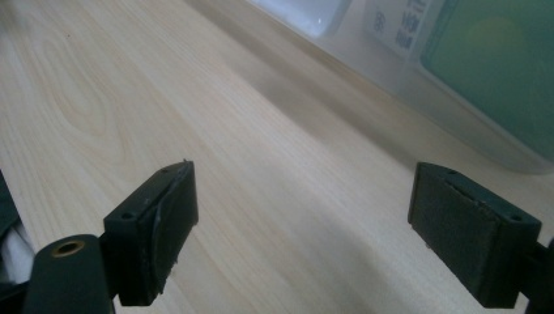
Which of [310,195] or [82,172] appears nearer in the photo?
[310,195]

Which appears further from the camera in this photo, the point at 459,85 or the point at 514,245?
the point at 459,85

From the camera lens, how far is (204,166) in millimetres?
167

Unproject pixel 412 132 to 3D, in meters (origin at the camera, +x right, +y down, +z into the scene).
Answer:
(0.079, -0.014, 0.164)

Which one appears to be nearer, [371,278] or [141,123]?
[371,278]

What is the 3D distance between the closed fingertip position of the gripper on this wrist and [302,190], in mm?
44

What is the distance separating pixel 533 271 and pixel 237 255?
11.4 cm

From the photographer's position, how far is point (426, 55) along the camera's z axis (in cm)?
17.6

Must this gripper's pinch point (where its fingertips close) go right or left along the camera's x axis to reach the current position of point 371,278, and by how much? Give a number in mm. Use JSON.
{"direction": "right", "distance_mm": 36}

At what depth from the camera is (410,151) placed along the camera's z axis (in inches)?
6.26

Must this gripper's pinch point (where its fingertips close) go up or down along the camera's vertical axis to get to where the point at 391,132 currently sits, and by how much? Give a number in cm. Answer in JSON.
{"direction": "up", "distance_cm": 2.1}

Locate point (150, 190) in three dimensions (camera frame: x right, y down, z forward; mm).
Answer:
(-34, 9, 76)

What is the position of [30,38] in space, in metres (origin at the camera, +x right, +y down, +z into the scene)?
(-0.211, -0.102, 0.243)

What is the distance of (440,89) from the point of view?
6.88 inches

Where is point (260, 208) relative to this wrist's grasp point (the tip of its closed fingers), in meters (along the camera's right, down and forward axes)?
(-0.017, 0.021, 0.040)

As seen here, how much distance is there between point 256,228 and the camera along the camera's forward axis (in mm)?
148

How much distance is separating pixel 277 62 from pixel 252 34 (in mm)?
36

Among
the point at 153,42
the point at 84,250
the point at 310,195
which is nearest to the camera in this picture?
the point at 84,250

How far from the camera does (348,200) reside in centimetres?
15.0

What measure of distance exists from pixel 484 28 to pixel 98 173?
0.744ft

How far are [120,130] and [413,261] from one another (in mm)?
188

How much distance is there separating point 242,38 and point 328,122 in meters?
0.10

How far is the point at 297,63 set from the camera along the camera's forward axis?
0.20 m

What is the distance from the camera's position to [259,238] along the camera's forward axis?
0.477 feet

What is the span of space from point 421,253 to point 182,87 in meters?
0.18

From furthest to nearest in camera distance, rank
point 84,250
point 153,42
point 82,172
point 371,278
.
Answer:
point 153,42 > point 82,172 > point 371,278 > point 84,250

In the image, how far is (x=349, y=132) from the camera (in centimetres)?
16.8
